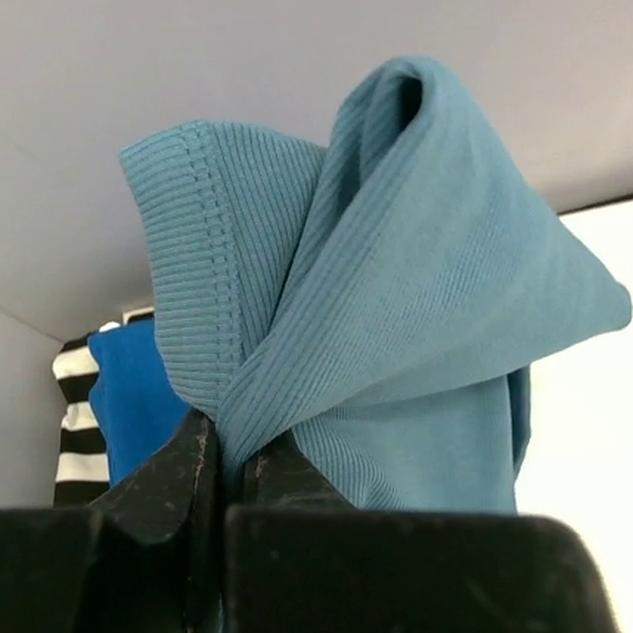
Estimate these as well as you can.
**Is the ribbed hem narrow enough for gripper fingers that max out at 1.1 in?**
yep

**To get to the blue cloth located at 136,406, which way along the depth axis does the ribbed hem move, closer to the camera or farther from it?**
farther

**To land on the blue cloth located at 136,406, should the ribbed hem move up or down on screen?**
down

